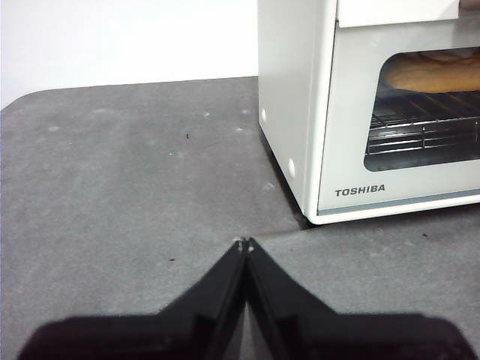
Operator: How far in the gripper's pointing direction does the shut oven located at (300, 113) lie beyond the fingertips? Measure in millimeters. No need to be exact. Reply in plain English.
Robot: The shut oven located at (300, 113) is 149 mm ahead.
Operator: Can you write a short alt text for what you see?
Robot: A white Toshiba toaster oven with a brown, bread-like item inside stands on a dark grey surface.
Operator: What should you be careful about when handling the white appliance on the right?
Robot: Check that it isn't hot before touching it.
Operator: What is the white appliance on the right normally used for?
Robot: Baking or toasting food
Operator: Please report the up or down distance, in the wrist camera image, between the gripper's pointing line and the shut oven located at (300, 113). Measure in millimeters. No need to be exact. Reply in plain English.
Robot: That's 29 mm up, gripper frame.
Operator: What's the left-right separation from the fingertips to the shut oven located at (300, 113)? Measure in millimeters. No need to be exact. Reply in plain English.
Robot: Best guess: 39 mm to the right.
